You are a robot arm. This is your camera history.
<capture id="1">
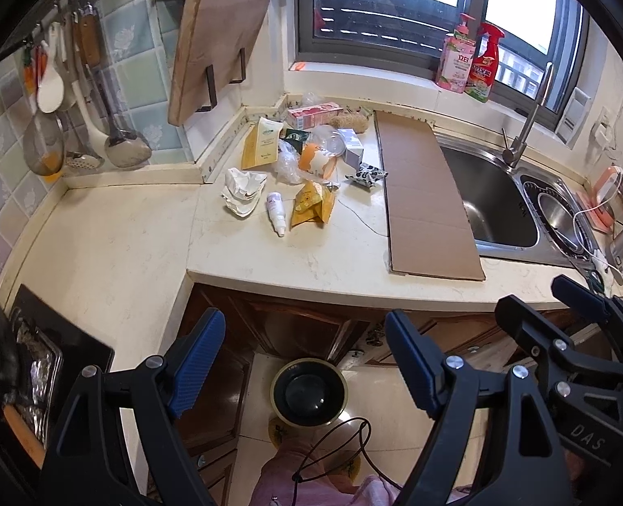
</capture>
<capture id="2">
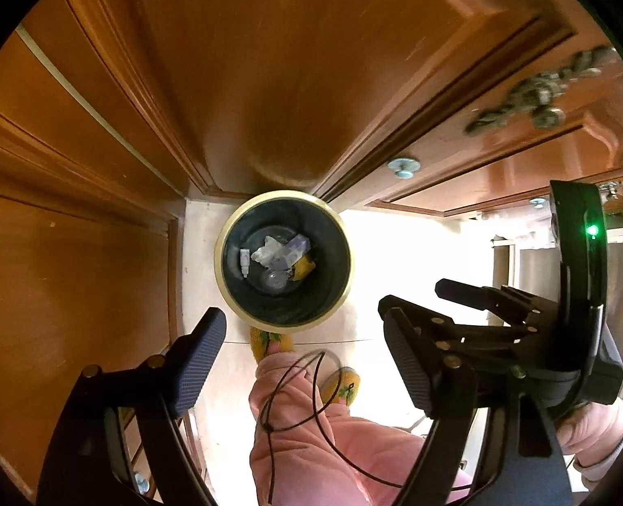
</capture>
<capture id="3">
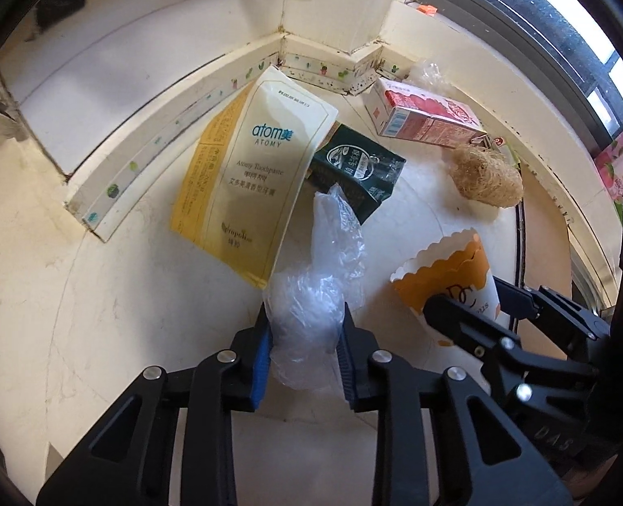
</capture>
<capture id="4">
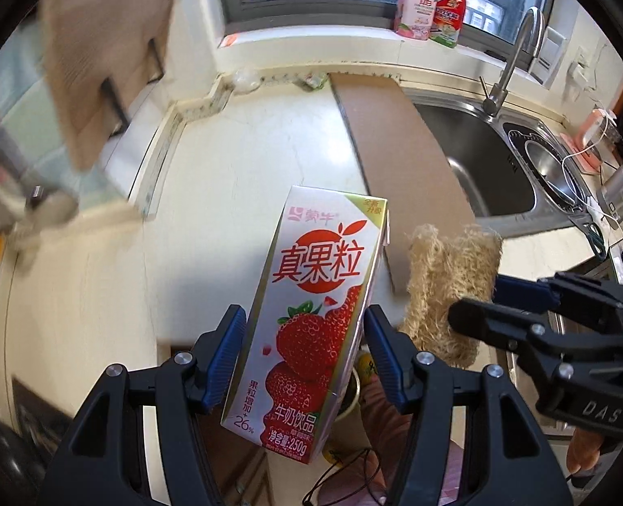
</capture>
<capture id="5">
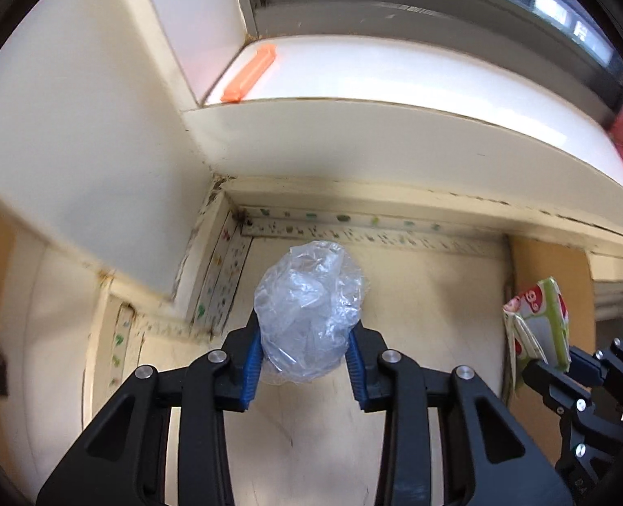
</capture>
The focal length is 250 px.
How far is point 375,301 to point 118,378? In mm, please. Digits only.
206
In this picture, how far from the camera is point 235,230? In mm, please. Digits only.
183
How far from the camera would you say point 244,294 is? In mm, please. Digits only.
163
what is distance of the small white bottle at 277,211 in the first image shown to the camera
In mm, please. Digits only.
382
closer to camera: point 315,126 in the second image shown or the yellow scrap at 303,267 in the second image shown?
point 315,126 in the second image shown
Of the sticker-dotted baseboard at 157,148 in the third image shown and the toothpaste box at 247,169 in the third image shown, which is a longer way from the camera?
sticker-dotted baseboard
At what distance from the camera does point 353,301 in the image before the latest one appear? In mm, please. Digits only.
106
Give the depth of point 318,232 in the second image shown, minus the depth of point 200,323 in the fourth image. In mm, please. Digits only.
296
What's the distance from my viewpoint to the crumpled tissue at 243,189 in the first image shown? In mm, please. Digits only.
400
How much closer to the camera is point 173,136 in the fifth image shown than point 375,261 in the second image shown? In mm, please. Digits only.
562
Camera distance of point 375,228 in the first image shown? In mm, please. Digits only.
391
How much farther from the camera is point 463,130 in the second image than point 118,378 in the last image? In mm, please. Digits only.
44
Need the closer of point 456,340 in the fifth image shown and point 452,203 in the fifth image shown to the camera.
point 456,340 in the fifth image shown
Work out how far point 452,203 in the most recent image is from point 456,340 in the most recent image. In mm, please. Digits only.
96
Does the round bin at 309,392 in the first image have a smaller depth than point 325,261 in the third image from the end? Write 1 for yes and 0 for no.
0
